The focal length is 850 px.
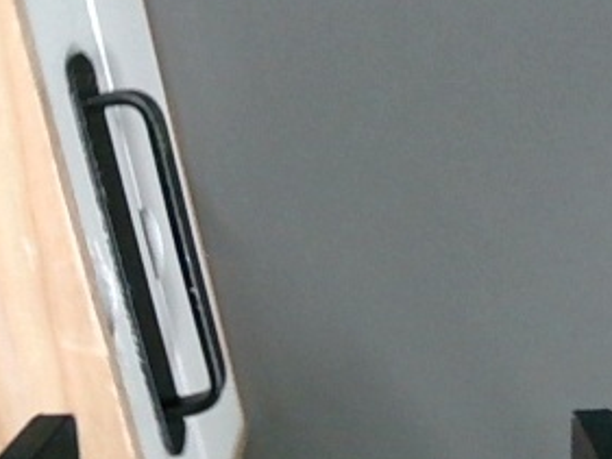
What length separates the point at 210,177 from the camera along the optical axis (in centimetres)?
57.3

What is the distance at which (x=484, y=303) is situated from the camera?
1.929 feet

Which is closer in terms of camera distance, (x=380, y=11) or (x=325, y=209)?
(x=380, y=11)

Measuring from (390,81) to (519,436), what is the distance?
0.898 feet

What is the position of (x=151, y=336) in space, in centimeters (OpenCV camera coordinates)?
(-7.6, 5.2, 43.8)

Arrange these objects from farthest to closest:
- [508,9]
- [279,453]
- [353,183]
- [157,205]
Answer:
[279,453] > [353,183] > [508,9] > [157,205]

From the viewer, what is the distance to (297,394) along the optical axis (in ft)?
2.013

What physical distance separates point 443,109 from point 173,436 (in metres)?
0.265

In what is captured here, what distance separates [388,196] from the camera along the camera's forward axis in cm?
57.0

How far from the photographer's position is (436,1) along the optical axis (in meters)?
0.533

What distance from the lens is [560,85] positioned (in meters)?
0.544

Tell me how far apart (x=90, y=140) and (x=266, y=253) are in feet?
0.696

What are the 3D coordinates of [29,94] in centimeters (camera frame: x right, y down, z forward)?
(-11.1, -5.5, 34.9)

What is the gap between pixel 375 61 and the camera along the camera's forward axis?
54.6 centimetres

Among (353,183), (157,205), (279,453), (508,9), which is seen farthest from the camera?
(279,453)

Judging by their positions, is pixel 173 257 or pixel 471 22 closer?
pixel 173 257

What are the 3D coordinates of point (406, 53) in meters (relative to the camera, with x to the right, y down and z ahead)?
(0.066, -0.116, 0.544)

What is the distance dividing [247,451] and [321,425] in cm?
5.7

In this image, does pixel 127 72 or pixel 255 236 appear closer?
pixel 127 72

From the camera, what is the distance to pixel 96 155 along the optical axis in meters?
0.402

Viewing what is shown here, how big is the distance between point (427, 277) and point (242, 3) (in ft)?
0.732

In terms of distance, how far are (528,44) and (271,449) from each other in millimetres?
337

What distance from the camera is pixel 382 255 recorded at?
58.2 cm
